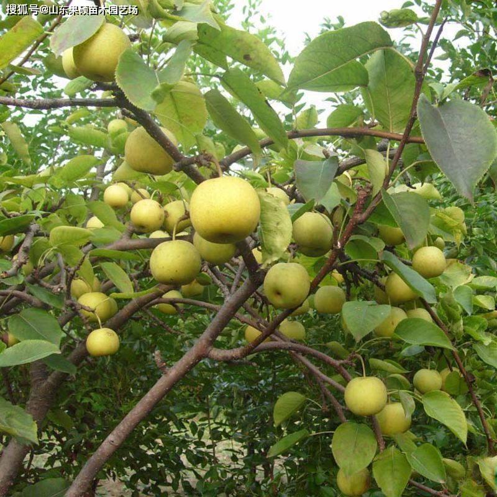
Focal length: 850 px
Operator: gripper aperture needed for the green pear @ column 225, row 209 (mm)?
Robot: It measures about 67 mm.
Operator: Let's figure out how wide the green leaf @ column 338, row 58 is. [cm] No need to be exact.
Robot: About 7 cm.
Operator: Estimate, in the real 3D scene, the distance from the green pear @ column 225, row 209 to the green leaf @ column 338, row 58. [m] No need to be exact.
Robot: Best guess: 0.24 m.
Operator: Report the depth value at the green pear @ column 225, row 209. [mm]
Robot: Depth: 808 mm.
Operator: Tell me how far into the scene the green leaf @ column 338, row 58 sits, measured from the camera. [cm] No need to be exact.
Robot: Around 93 cm.
